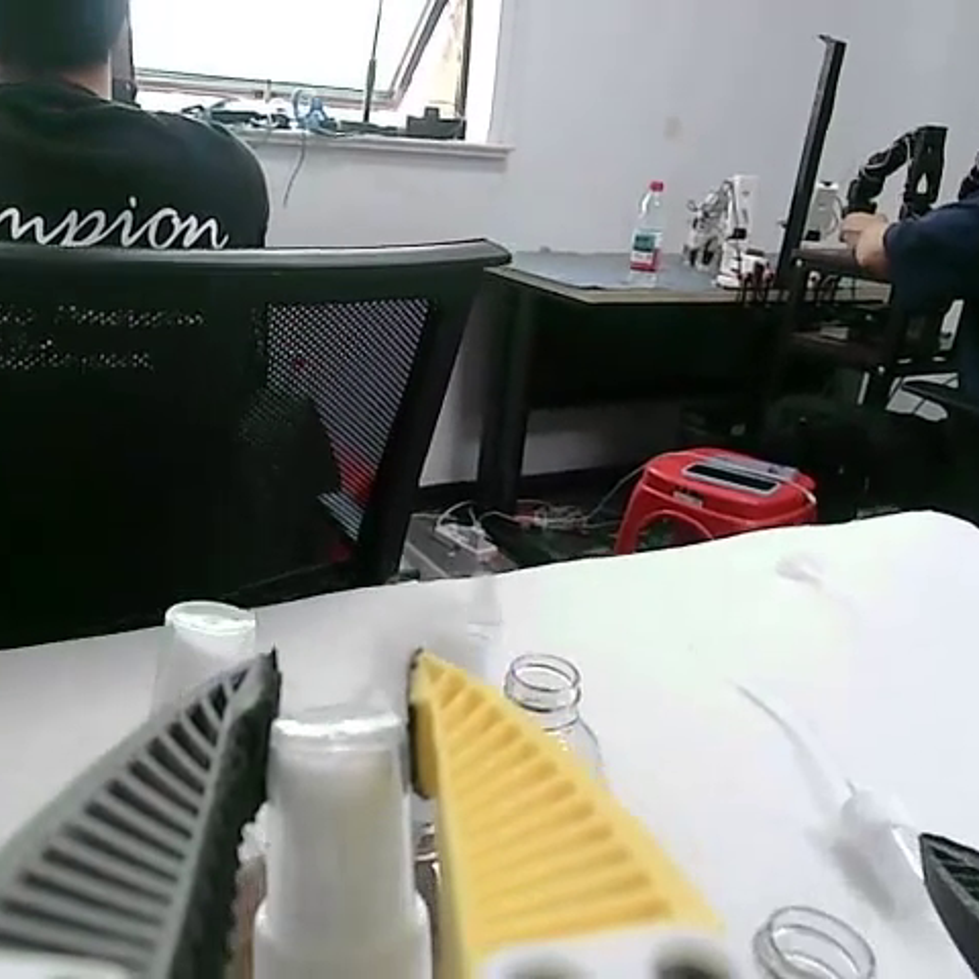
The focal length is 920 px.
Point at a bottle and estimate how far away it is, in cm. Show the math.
Position in the image: (647, 235)
Endpoints: (642, 286), (653, 182)
Span in pixels = √((653 − 642)² + (286 − 182)²) = 105 px
True span ≈ 18.9 cm
Depth = focal length × true span ÷ span in pixels = 920 × 18.9 ÷ 105 = 165.6 cm
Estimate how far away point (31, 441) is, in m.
0.504
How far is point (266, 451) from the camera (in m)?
0.572
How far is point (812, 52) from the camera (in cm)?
218.6
